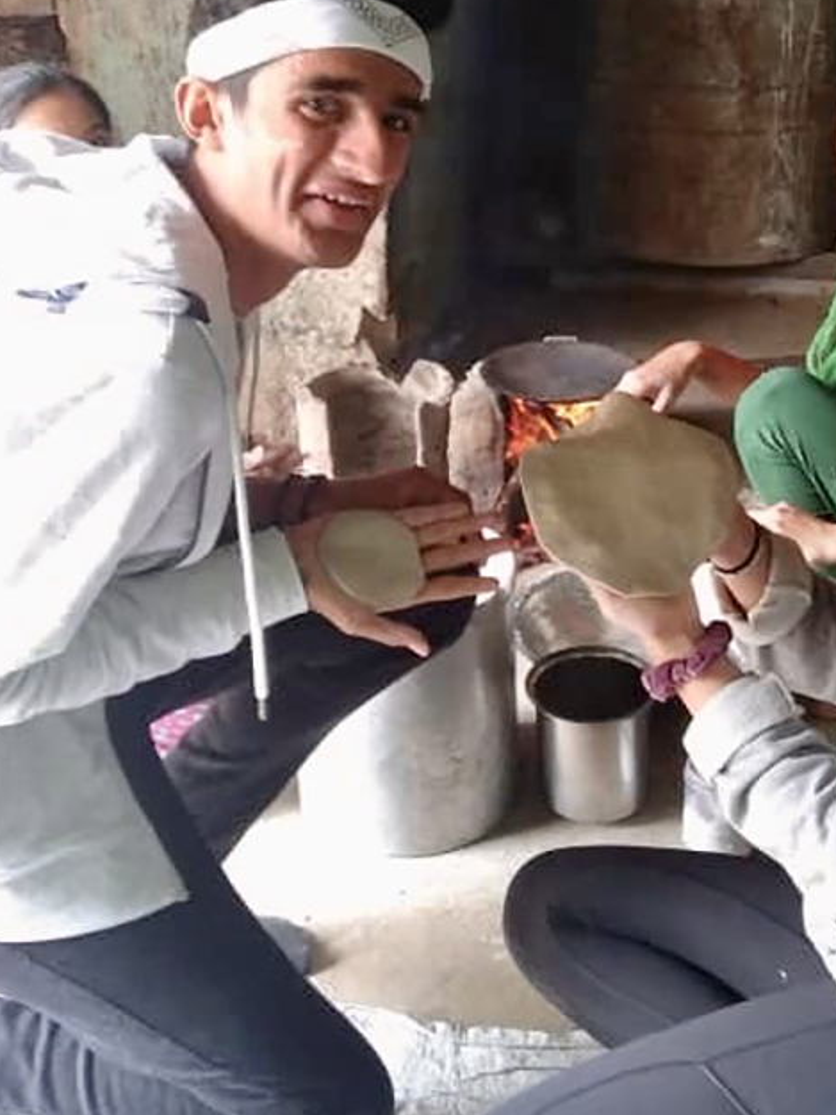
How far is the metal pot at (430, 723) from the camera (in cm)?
236.7
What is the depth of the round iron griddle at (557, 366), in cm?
304.9
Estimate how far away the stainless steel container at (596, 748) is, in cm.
245.9
